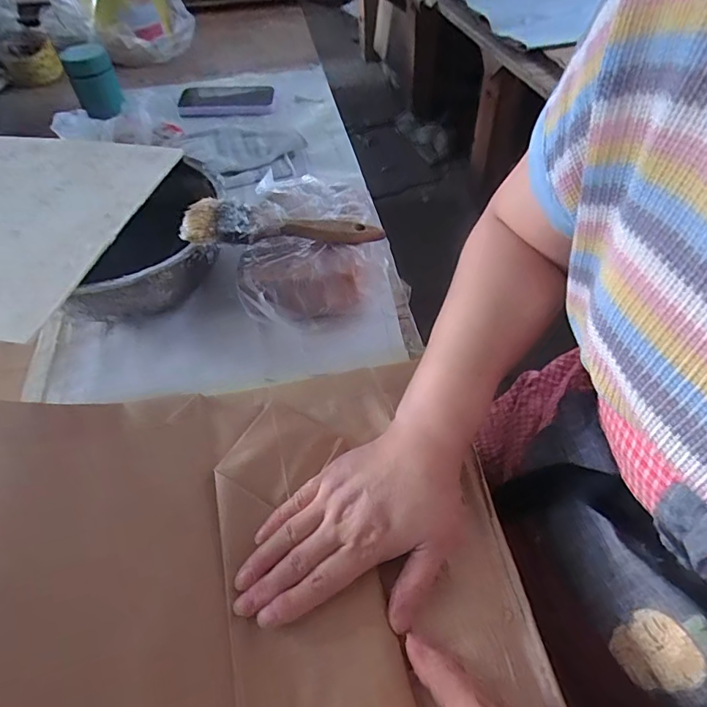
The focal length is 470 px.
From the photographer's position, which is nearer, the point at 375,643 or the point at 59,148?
the point at 375,643

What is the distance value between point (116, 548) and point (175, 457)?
7.4 centimetres

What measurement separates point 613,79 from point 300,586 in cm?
32.4

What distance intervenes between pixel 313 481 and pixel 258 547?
0.056 m

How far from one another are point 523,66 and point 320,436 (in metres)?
1.140

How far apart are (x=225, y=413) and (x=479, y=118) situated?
128.3 cm

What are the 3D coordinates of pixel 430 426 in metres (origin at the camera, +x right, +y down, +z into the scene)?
(0.052, 0.049, 0.318)

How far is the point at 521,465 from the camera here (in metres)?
0.395

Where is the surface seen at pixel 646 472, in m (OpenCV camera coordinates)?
(0.167, 0.068, 0.268)

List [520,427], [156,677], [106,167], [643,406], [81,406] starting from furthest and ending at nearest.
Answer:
[106,167] > [520,427] > [81,406] > [156,677] > [643,406]

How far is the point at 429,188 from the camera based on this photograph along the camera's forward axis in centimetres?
183.0

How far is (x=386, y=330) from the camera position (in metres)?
0.442

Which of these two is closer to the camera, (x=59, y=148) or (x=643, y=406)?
(x=643, y=406)

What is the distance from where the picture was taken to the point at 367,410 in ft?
1.284

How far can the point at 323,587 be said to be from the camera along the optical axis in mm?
291

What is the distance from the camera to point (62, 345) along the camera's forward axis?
45.6cm

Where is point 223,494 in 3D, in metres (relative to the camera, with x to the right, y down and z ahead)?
(-0.095, 0.103, 0.344)

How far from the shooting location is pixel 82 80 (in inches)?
28.83

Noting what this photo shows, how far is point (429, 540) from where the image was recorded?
0.298 m

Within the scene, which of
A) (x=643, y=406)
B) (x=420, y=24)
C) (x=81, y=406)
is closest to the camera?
(x=643, y=406)

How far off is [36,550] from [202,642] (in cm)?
12.6

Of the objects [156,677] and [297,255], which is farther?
[297,255]

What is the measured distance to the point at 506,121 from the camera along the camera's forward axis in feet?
4.527
